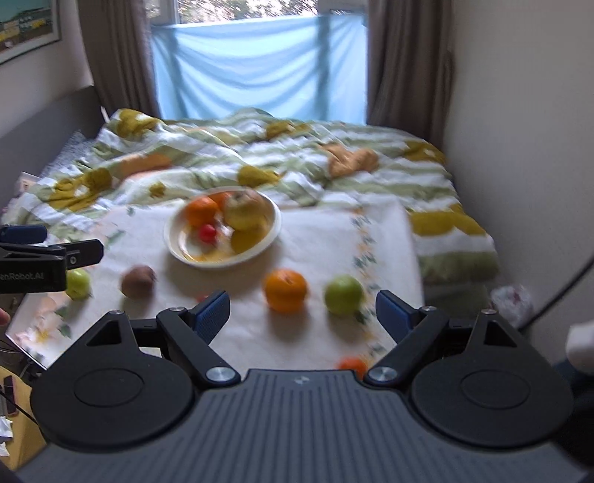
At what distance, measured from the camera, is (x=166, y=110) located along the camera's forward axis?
1531mm

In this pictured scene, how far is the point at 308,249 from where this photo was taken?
439 millimetres

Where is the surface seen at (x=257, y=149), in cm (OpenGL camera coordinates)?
(-18.4, 33.6, -114.0)

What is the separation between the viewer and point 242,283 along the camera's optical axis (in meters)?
0.389

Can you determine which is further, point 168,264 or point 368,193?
point 368,193

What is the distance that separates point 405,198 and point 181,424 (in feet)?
2.902

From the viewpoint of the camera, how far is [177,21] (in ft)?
3.921

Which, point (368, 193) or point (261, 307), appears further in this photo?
point (368, 193)

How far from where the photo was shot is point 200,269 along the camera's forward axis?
0.406 metres

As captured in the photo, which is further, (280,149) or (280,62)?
(280,62)

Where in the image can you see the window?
[259, 67]

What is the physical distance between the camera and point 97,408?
3.6cm

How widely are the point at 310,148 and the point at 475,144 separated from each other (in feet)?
2.271

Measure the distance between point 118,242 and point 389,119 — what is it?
138.0 cm

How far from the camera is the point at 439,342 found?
0.247 feet

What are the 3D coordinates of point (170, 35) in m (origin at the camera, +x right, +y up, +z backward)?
(-0.789, 1.169, -1.238)

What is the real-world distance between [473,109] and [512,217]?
50.2cm

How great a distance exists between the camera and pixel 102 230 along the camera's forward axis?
0.477 meters

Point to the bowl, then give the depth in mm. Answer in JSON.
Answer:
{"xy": [174, 242], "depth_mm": 423}
